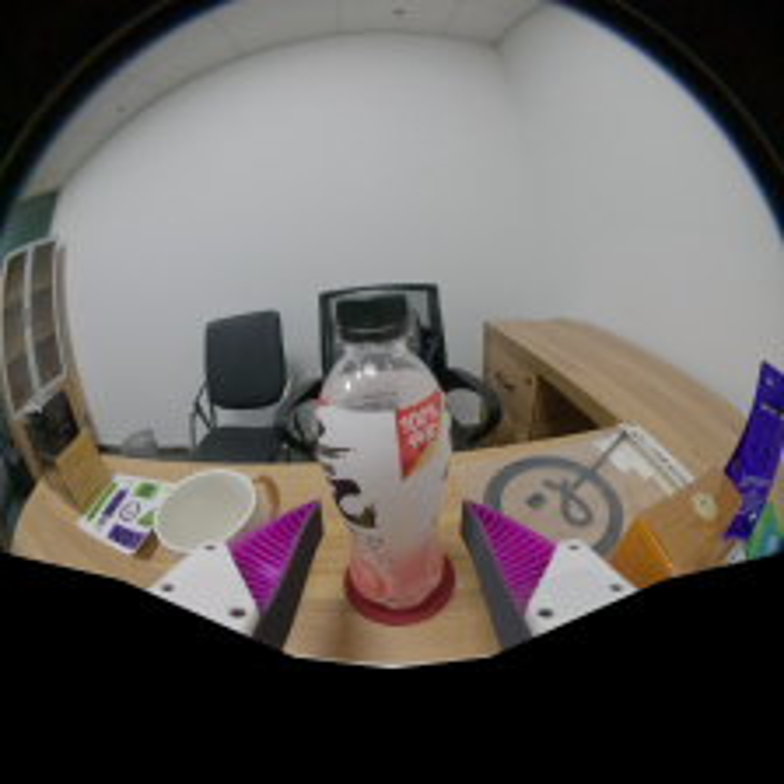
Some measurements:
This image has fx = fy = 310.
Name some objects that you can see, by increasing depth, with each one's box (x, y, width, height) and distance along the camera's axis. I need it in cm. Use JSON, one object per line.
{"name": "pink plastic bottle", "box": [315, 294, 137, 315], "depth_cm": 12.3}
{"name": "dark red coaster", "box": [343, 556, 112, 70], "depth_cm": 18.8}
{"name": "wooden cabinet", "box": [483, 326, 115, 118], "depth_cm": 75.4}
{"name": "black office chair", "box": [273, 284, 227, 174], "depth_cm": 101.9}
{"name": "black office chair", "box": [189, 312, 101, 150], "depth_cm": 113.7}

